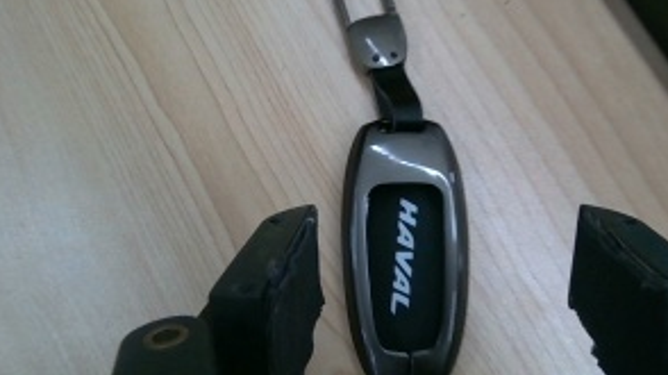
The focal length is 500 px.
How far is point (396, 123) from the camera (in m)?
0.167
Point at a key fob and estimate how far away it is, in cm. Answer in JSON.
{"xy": [405, 221], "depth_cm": 16.2}
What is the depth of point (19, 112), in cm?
17.9
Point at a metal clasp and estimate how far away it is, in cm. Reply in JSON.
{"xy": [376, 32], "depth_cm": 18.1}
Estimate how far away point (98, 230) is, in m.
0.173
